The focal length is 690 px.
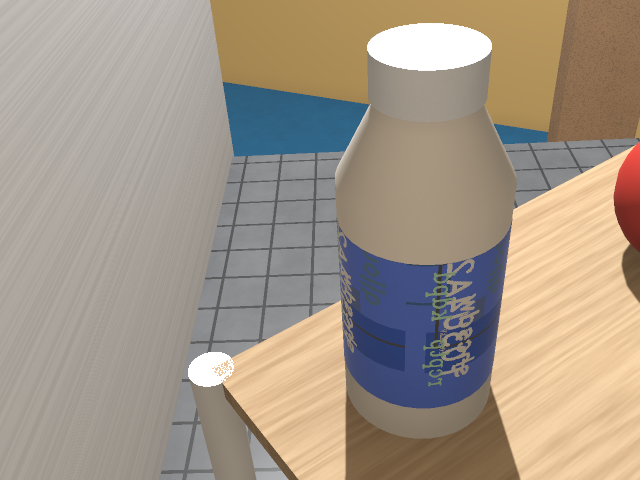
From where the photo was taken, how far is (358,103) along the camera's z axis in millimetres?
2774

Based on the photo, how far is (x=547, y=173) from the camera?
90.7 cm

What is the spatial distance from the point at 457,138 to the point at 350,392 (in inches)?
4.04

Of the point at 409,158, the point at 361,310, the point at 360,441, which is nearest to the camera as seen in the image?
the point at 409,158

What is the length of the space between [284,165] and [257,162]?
41 mm

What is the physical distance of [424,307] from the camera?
0.19 m

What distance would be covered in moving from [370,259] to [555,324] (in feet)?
0.35

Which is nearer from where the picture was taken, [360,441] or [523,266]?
[360,441]

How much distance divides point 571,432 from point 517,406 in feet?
0.06

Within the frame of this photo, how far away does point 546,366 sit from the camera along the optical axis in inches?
9.50

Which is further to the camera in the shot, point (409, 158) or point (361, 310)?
point (361, 310)

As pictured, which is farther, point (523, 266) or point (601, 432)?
point (523, 266)

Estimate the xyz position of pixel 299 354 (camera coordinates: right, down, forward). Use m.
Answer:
(-0.008, 0.042, 0.253)

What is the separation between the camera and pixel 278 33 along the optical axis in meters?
2.76

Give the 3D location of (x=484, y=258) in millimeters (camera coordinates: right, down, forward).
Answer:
(43, 5, 181)

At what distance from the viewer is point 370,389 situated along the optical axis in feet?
0.71

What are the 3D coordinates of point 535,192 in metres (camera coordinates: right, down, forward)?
(0.273, -0.060, 0.874)

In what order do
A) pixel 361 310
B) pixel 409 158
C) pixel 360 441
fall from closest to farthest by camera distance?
pixel 409 158, pixel 361 310, pixel 360 441

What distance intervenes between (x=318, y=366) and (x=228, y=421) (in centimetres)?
4.1

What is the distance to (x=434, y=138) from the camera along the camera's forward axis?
166 mm

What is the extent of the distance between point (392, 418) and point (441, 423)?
0.01m

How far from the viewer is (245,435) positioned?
27.0cm

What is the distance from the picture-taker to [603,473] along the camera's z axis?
20.7cm
